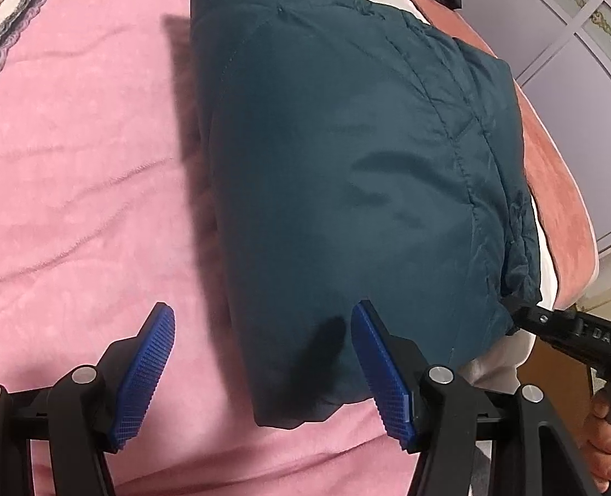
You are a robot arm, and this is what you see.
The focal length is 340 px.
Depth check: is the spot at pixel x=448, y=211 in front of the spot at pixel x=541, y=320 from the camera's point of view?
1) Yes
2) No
1
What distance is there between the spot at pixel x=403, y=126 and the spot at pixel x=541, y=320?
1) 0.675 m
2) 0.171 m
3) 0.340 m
2
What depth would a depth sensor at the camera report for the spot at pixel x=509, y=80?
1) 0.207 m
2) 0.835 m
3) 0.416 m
1
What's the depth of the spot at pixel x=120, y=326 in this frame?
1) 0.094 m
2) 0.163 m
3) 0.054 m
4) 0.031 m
2
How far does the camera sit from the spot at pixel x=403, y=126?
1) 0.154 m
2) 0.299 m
1
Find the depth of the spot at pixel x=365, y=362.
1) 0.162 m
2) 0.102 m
2
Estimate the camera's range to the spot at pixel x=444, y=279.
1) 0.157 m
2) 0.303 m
1
